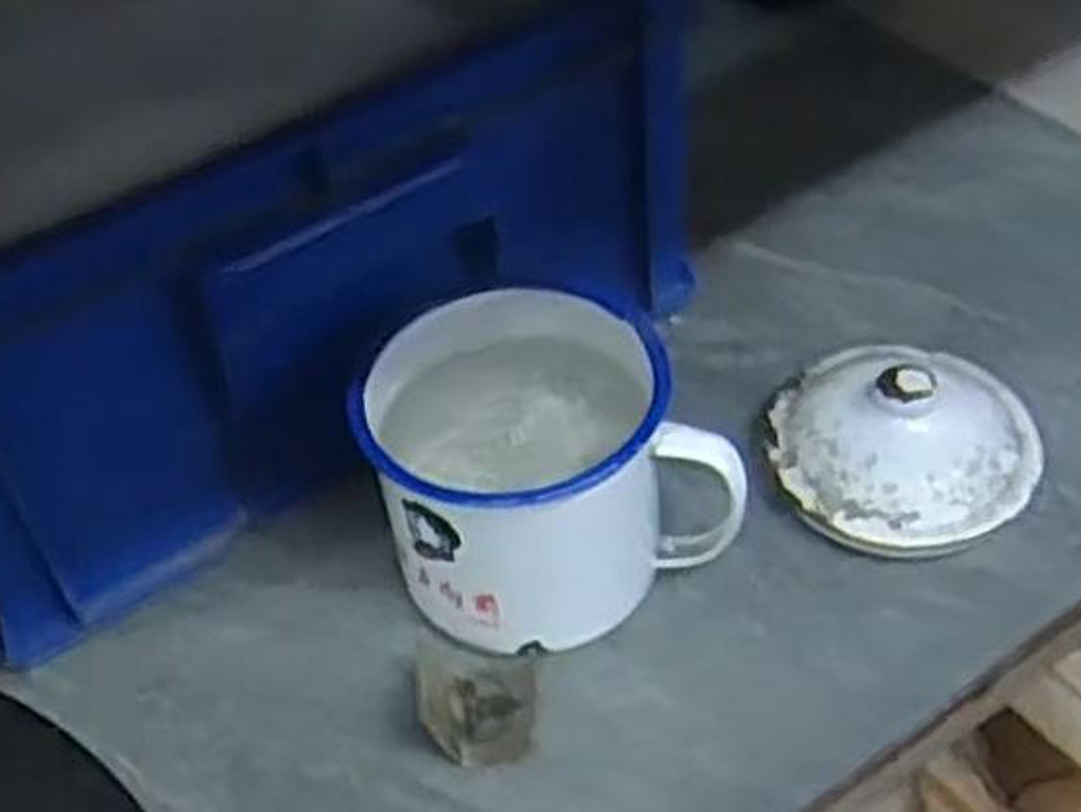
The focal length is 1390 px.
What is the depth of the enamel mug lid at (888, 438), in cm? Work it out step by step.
Opposite edges: (764, 449), (1043, 449)
Actual size ≈ 10.7 cm
Apparent size = 1043 - 764 = 279 px
Depth = focal length × actual size / apparent size = 1390 × 10.7 / 279 = 53.3 cm
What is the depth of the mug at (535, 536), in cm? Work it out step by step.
Opposite edges: (421, 311), (626, 618)
Actual size ≈ 13.2 cm
Apparent size = √((626 - 421)² + (618 - 311)²) = 369 px
Depth = focal length × actual size / apparent size = 1390 × 13.2 / 369 = 49.7 cm
